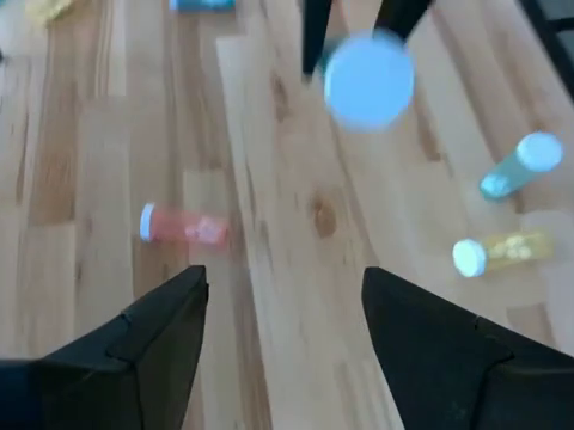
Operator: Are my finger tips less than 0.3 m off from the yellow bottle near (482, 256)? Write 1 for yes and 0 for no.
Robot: 1
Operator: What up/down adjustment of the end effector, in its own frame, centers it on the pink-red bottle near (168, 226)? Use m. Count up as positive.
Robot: -0.053
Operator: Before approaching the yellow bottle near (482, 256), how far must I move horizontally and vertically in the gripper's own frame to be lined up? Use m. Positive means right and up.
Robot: (+0.149, -0.063)
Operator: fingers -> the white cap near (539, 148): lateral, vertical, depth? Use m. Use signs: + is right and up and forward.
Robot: (+0.182, +0.011, +0.167)
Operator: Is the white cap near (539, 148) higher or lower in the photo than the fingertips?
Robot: higher
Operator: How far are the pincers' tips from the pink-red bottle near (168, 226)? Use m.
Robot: 0.208
